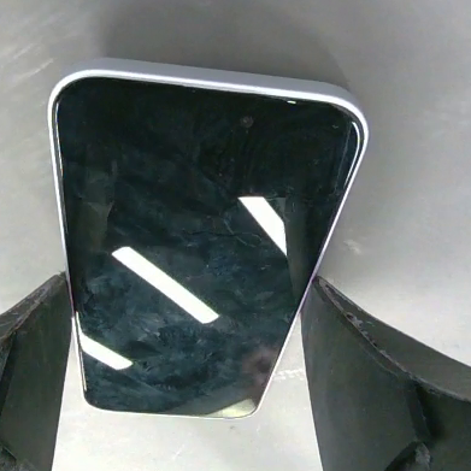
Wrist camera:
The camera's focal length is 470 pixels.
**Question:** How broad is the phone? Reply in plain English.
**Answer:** Somewhere near 0.071 meters.

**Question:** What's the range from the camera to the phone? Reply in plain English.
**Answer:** I'd say 0.116 meters.

